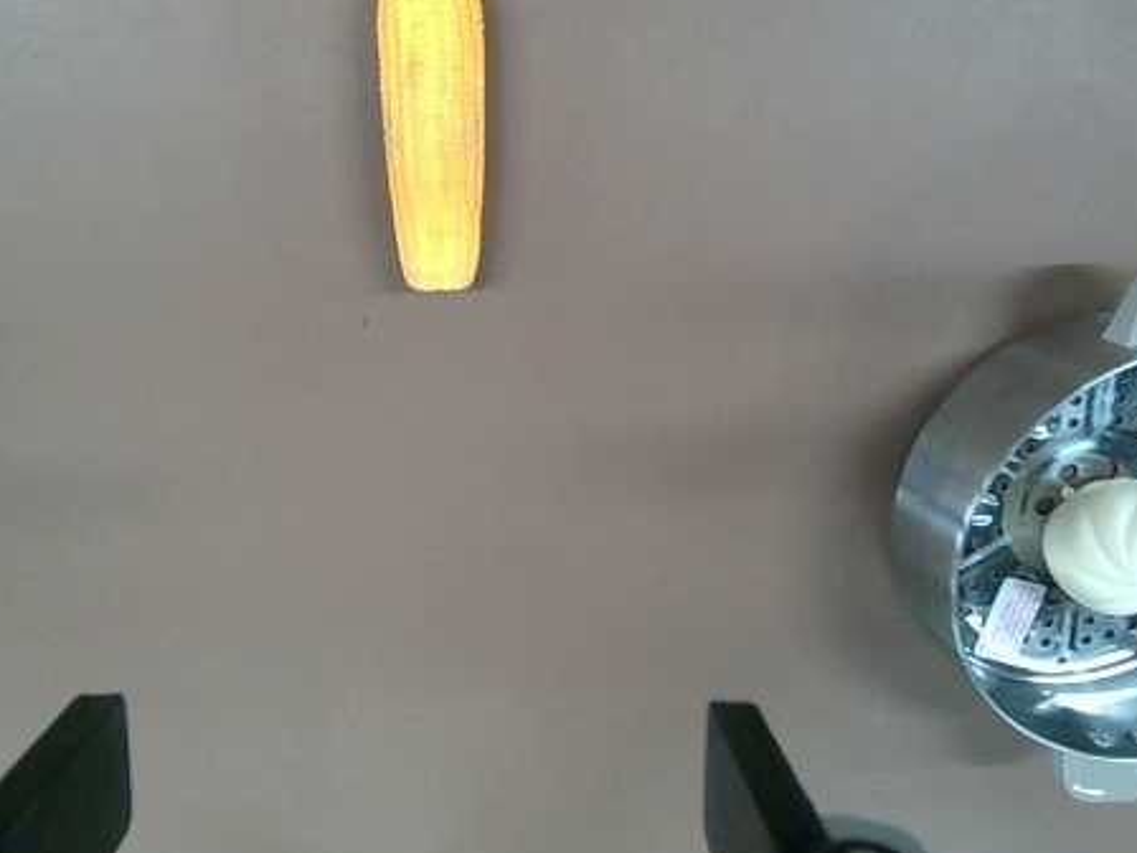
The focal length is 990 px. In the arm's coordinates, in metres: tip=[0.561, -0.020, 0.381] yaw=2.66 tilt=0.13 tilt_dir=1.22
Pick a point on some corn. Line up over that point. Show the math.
Corn: at (430, 13)
Going straight down, the gripper lands at: (452, 306)
Gap right in the picture ≈ -0.007 m
Gap up in the picture ≈ 0.147 m
Picture right, in the arm's axes = (cos(yaw), sin(yaw)) = (cos(2.66), sin(2.66)) = (-0.886, 0.463)
Picture up, in the arm's axes = (-sin(yaw), cos(yaw)) = (-0.463, -0.886)
Move = gap right × picture right + gap up × picture up = -0.007 × (-0.886, 0.463) + 0.147 × (-0.463, -0.886) = (-0.062, -0.133) m
New position = tip + move = (0.561, -0.020) + (-0.062, -0.133) = (0.499, -0.153) m
Distance to move = √((-0.062)² + (-0.133)²) = 0.147 m
Lined up already (within 0.02 m)? 0.147 ≥ 0.02, so no
